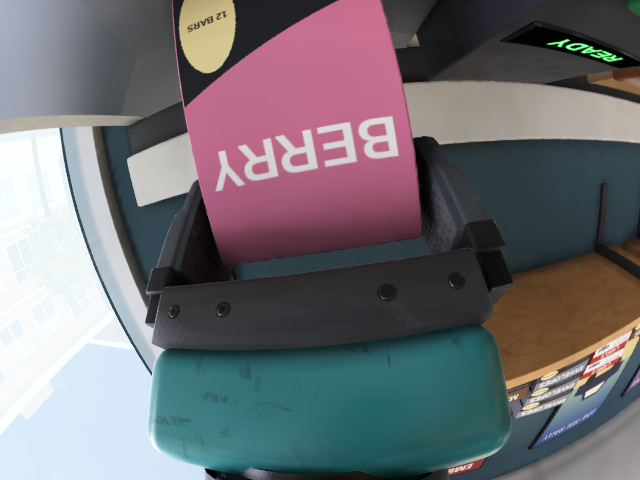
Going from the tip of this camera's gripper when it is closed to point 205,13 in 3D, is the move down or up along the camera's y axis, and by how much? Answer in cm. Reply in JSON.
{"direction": "up", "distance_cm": 6.0}

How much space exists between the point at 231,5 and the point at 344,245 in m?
0.103

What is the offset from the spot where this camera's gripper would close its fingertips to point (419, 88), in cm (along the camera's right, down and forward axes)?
(15.6, -20.7, 22.5)

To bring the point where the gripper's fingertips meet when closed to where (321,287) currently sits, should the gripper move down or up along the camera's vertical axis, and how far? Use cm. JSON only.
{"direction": "down", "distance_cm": 3.9}

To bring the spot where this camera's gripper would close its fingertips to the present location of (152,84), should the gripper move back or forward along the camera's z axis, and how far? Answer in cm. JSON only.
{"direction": "forward", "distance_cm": 4.1}

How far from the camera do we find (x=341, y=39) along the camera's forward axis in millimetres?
74

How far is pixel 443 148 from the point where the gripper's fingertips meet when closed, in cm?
38.4

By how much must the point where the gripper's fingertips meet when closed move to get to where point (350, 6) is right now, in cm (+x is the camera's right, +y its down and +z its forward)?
(1.3, -5.4, -6.0)

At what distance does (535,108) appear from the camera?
1.093ft

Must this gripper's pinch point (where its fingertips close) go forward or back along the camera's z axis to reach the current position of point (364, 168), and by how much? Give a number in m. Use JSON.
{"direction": "back", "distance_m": 0.040}

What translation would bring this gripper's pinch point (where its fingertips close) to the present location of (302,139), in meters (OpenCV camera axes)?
(-0.003, -0.007, -0.042)

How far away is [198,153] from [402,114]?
74 millimetres

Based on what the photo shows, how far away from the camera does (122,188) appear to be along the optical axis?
490 millimetres

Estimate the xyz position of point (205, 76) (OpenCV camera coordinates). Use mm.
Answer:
(-42, -60, 81)

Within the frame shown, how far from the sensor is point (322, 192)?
92 mm

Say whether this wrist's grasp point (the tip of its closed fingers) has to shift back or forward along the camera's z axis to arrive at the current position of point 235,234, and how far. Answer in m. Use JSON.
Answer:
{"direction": "back", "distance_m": 0.028}

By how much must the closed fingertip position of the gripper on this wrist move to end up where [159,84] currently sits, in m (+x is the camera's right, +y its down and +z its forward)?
(-0.134, -0.105, 0.047)

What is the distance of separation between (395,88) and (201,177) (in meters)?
0.077

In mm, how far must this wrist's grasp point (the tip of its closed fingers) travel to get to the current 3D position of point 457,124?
360

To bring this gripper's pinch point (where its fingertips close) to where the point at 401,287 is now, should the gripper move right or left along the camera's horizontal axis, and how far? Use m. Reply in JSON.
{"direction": "right", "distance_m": 0.022}
